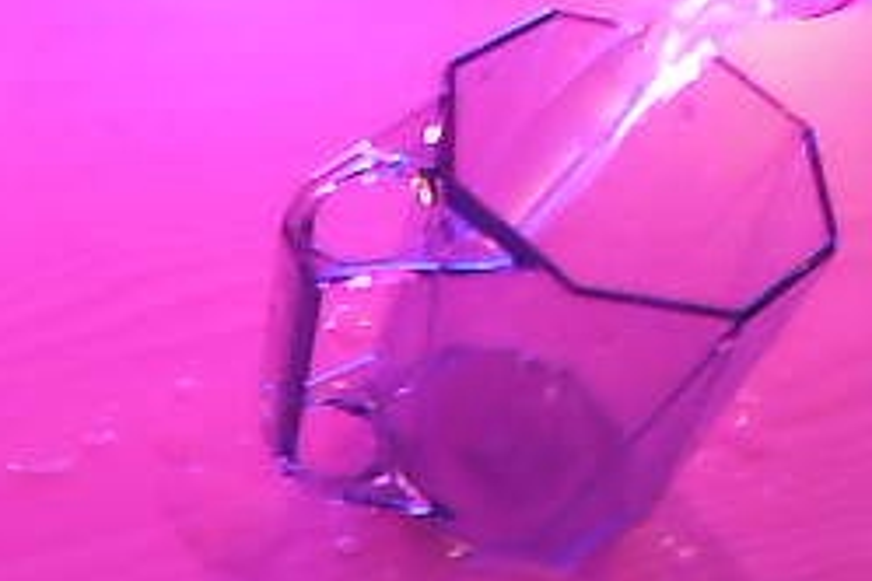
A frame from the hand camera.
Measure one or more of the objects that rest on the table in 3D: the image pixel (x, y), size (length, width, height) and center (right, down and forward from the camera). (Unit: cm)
- clear glass mug: [506, 316], [10.0, 7.8, 10.5], [1.7, 0.5, 34.0] cm

